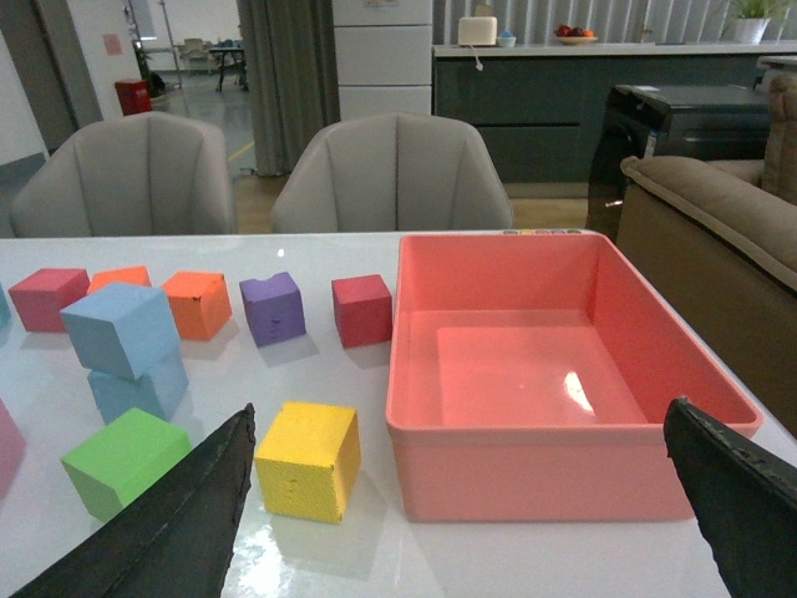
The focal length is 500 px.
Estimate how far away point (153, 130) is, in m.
1.042
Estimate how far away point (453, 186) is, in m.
1.029
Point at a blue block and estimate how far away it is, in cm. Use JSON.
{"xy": [120, 327], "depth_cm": 40.9}
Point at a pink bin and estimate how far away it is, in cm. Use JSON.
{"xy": [541, 361], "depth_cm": 54.5}
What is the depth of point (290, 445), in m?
0.365
